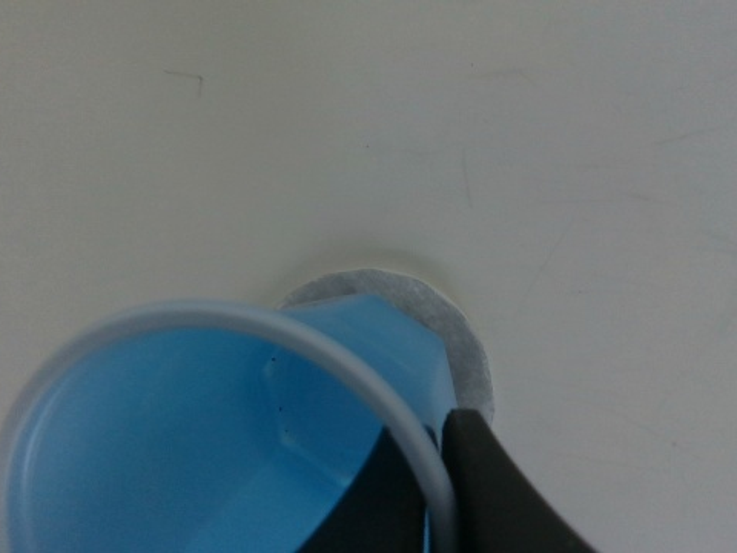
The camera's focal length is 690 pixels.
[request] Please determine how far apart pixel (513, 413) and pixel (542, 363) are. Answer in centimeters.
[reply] 2.1 centimeters.
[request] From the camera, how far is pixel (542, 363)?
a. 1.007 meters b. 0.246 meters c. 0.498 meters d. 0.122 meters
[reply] b
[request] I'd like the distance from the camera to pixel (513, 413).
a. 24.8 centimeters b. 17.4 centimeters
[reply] a
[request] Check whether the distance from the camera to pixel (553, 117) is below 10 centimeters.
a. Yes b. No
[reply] b
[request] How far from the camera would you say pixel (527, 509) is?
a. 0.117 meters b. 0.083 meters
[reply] b
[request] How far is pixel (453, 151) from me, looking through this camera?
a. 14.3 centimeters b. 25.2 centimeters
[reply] b
